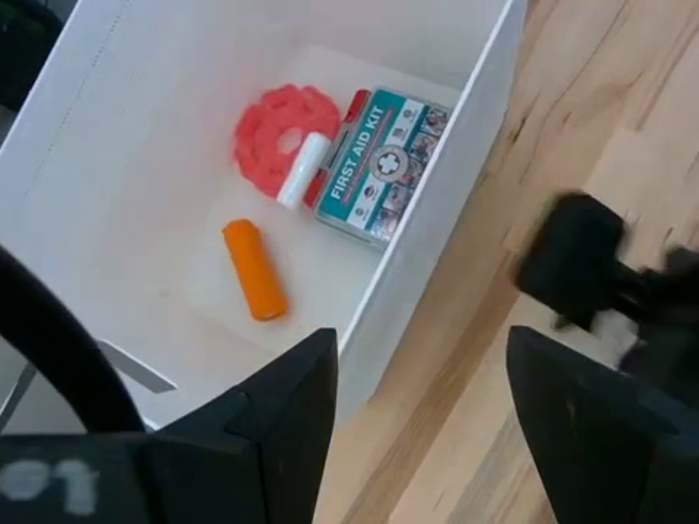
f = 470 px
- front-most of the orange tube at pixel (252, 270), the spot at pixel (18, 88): the orange tube at pixel (252, 270)
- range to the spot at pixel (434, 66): 43.9 centimetres
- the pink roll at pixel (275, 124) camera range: 50.5 centimetres
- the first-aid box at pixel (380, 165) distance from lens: 43.3 centimetres
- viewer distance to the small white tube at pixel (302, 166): 46.1 centimetres
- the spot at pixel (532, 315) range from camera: 41.0 centimetres
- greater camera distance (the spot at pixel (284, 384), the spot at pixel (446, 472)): the spot at pixel (446, 472)
